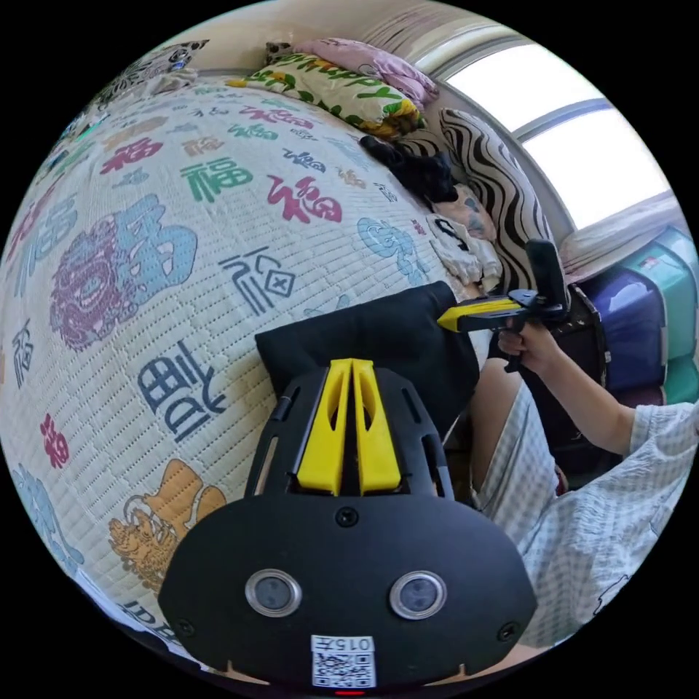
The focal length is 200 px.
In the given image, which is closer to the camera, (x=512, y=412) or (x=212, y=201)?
(x=212, y=201)

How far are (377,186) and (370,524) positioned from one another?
23.31 inches

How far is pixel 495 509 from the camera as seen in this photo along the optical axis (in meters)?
0.273

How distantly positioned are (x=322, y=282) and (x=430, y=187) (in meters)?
0.614

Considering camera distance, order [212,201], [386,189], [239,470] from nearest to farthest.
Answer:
[239,470]
[212,201]
[386,189]

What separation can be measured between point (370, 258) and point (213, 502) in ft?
1.188

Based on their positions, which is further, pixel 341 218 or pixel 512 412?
pixel 512 412

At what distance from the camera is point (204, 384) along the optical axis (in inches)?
5.88

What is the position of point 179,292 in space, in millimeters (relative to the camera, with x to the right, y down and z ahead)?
(-166, -62, 149)

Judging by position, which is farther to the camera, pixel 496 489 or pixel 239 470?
pixel 496 489

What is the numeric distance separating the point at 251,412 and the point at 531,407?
1.861ft

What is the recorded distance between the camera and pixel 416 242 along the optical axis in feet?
1.331

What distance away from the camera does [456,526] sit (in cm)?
4.0

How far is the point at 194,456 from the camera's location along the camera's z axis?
131 mm

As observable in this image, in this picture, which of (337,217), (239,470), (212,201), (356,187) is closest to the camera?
(239,470)

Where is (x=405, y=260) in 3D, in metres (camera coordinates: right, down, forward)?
(0.102, -0.182, 0.353)

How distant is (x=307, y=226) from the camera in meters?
0.248

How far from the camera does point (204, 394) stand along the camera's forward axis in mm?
148

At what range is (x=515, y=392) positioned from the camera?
393 millimetres

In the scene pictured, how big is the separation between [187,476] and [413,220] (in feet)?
2.082

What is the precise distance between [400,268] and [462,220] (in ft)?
1.488

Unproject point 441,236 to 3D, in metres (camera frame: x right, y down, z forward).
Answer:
(0.259, -0.346, 0.495)

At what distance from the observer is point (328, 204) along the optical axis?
0.925 feet
